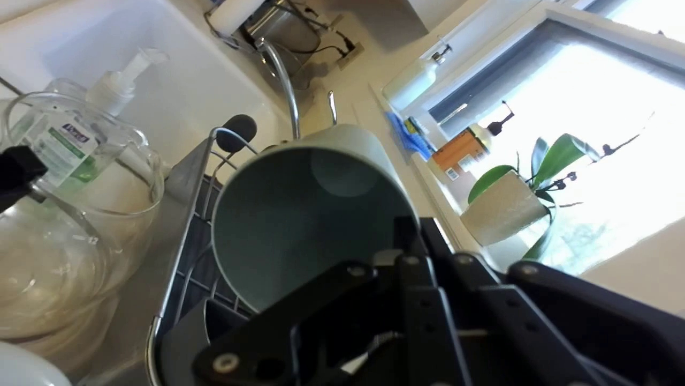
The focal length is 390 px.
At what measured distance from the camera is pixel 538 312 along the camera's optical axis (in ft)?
0.306

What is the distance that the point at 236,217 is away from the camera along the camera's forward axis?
181mm

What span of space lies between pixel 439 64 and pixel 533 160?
0.489m

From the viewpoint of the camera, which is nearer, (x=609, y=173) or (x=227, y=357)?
(x=227, y=357)

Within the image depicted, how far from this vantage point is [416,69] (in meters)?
0.983

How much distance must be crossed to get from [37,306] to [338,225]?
9.41 inches

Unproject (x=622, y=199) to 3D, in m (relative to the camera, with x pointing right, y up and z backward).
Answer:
(0.427, -0.007, -0.607)

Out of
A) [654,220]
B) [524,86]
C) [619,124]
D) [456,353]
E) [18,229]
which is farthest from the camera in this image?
[524,86]

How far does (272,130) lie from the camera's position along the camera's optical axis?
101.3cm

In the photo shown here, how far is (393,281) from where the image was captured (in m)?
0.124

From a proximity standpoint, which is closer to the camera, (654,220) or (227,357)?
(227,357)

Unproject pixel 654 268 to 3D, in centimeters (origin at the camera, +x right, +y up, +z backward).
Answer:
(36.8, -8.7, -46.8)

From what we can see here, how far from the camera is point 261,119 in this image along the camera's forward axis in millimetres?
1022

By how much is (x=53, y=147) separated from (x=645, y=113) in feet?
2.796

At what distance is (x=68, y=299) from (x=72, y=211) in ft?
0.268

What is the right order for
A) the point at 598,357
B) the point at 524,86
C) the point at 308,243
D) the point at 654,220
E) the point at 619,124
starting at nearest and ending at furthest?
the point at 598,357, the point at 308,243, the point at 654,220, the point at 619,124, the point at 524,86

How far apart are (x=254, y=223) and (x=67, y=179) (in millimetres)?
240

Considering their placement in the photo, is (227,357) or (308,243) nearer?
(227,357)

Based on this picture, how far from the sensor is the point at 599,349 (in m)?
0.102

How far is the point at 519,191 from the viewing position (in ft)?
1.885

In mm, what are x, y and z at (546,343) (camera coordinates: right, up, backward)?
(42, -31, -82)

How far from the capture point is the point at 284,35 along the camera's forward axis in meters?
1.267

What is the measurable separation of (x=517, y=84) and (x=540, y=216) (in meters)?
0.543
